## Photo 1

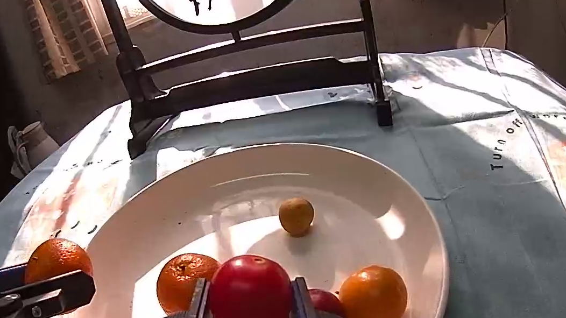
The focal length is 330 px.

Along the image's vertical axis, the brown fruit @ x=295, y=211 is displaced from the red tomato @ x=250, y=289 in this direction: up.
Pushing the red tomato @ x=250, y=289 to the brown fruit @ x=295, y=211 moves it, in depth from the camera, farther
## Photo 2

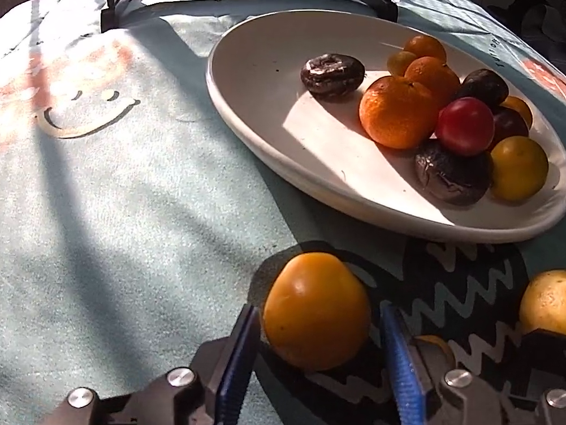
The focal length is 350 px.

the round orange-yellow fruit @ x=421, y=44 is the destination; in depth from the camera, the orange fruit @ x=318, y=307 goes farther
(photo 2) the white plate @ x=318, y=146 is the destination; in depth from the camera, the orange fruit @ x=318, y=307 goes farther
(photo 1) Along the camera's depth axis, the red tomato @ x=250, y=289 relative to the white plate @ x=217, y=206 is closer.
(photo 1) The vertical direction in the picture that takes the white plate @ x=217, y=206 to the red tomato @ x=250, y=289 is down.
